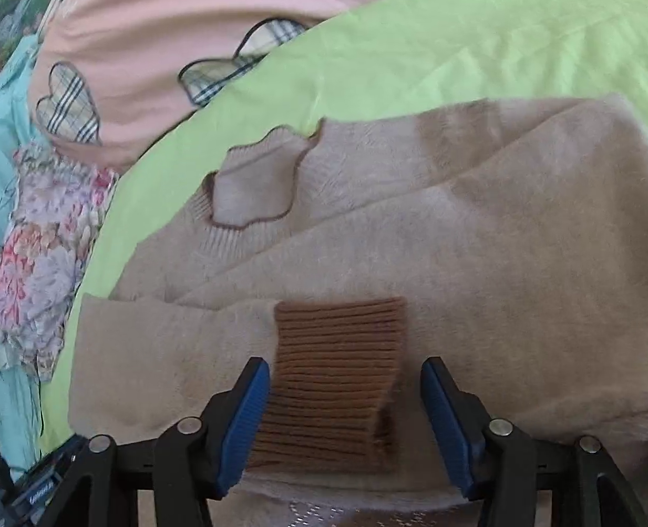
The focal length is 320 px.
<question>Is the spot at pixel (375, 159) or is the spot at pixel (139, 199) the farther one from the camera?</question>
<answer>The spot at pixel (139, 199) is the more distant one.</answer>
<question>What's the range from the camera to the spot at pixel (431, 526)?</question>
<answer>I'd estimate 83 mm.</answer>
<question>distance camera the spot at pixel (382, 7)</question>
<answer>Estimated at 256 mm.</answer>
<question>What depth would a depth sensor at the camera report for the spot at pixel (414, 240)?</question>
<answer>I'd estimate 151 mm.</answer>
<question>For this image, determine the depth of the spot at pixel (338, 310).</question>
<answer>Looks like 139 mm.</answer>
